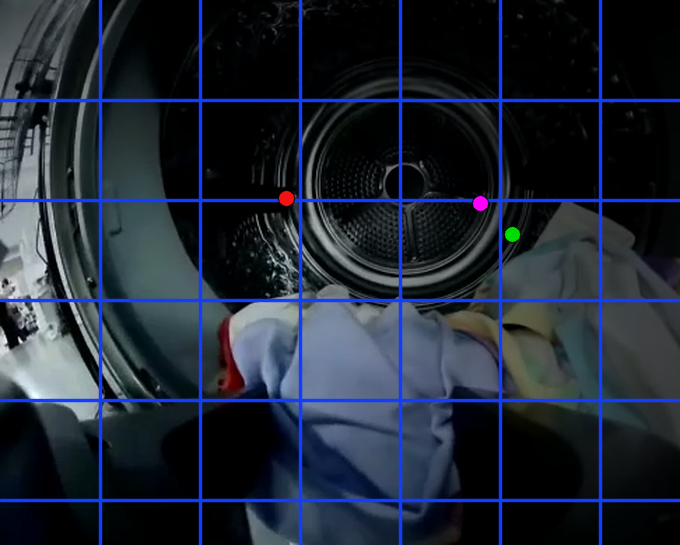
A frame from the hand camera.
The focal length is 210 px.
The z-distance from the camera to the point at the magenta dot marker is 406 mm.
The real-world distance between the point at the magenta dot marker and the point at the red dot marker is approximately 428 mm.
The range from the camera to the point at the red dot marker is 447 mm.
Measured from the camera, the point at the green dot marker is 384 mm away.
